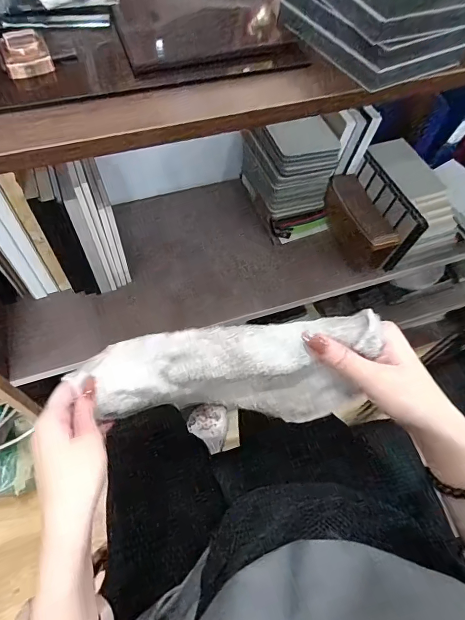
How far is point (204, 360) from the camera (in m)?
0.325
